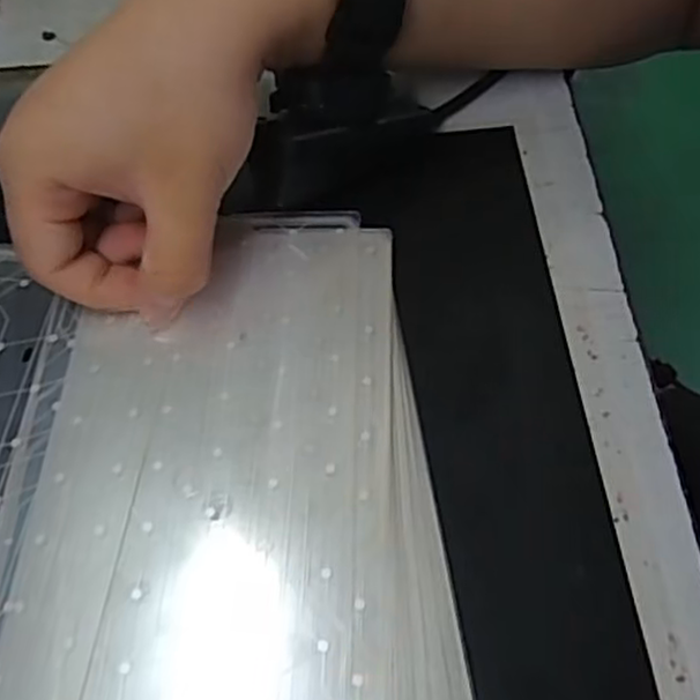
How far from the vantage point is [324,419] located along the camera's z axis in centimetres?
26.7

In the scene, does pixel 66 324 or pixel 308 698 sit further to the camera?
pixel 66 324

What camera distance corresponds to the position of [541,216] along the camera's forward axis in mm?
311

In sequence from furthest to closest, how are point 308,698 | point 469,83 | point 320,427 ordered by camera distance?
1. point 469,83
2. point 320,427
3. point 308,698

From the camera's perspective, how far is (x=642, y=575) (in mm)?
255

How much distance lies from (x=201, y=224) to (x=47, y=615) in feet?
0.404

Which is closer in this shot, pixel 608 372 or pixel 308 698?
pixel 308 698

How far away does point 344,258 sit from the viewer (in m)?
0.292

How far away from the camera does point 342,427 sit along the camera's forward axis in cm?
26.5

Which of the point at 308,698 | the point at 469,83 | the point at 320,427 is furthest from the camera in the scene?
the point at 469,83

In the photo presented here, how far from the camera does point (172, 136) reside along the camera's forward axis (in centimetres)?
23.6

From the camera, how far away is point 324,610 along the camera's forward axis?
242 mm

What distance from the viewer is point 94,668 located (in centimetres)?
24.0

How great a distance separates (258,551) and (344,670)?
40 millimetres

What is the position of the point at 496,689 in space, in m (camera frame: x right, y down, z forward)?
(0.041, 0.092, 0.243)

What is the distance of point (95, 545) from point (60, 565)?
1.1 centimetres

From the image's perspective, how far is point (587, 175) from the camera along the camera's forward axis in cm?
31.7

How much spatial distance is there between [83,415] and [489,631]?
143 millimetres

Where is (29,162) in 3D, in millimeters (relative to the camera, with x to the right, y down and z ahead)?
(-100, -59, 238)

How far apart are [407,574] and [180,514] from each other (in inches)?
2.80

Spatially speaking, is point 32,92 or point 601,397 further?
point 601,397

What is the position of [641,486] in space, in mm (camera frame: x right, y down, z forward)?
(93, 41, 266)

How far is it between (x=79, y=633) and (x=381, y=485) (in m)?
0.097
